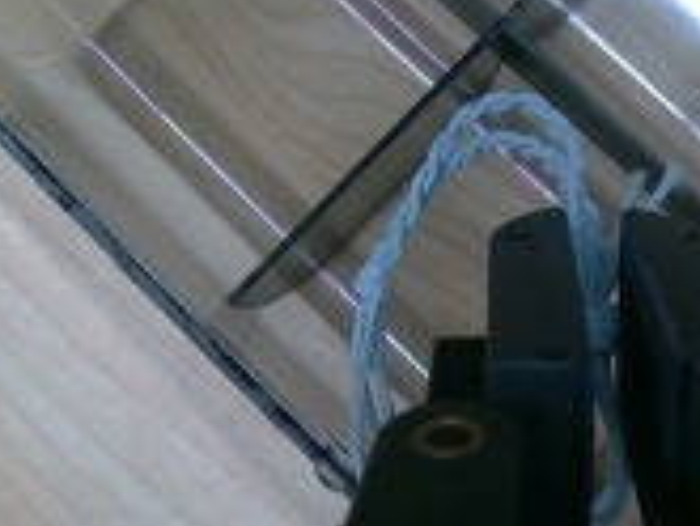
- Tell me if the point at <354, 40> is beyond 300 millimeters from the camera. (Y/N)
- N
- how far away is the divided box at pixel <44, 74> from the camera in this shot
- 180 millimeters, roughly.
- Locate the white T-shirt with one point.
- I don't see any white T-shirt in this image.
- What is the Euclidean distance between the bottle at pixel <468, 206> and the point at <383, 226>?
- I can't find the bottle in this picture.
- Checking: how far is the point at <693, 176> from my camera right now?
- Depth: 154 millimeters.
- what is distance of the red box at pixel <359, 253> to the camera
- I don't see the red box anywhere in the frame.
